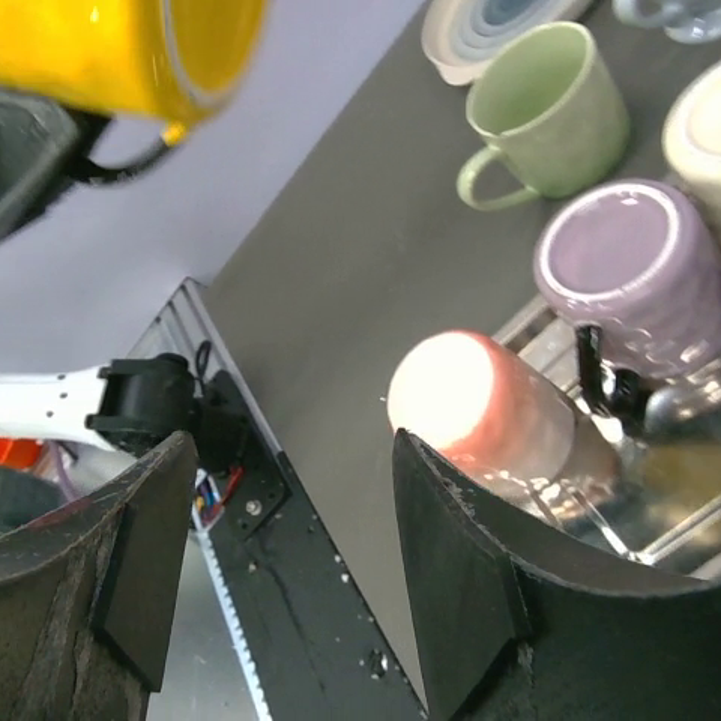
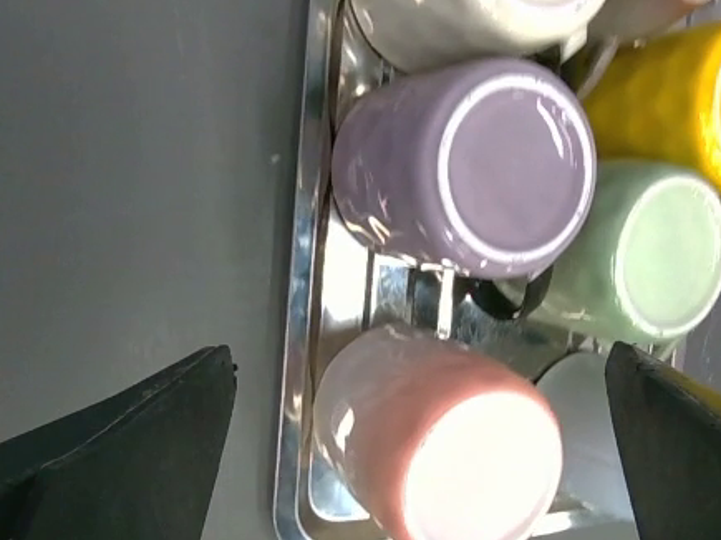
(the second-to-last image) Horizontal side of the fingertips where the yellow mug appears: left
